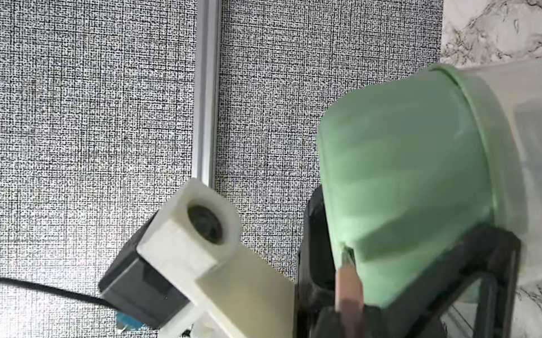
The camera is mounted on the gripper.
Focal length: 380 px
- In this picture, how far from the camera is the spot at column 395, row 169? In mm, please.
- Maybe 120 millimetres.
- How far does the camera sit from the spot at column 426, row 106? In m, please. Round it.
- The depth is 0.12 metres.
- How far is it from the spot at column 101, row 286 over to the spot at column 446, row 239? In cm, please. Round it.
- Straight line: 13 centimetres.
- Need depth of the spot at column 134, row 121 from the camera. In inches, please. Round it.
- Around 27 inches.
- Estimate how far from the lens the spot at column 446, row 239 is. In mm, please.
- Its depth is about 117 millimetres.
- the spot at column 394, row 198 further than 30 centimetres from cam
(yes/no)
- no
